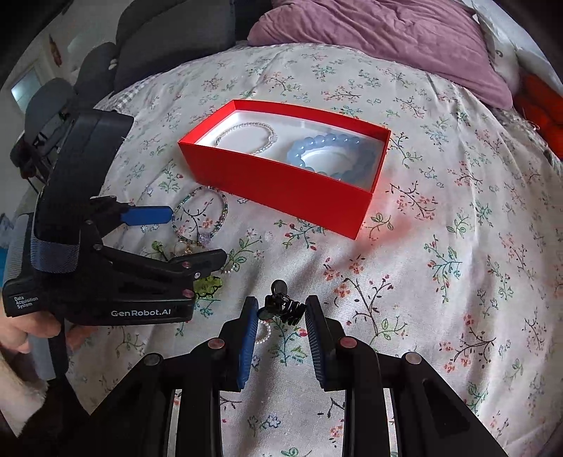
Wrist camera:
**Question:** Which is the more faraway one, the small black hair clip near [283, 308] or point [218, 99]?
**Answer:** Point [218, 99]

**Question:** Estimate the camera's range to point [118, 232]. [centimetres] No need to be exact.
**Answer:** ~20cm

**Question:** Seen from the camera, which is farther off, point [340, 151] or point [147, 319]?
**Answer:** Point [340, 151]

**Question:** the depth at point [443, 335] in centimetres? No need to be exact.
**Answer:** ~12cm

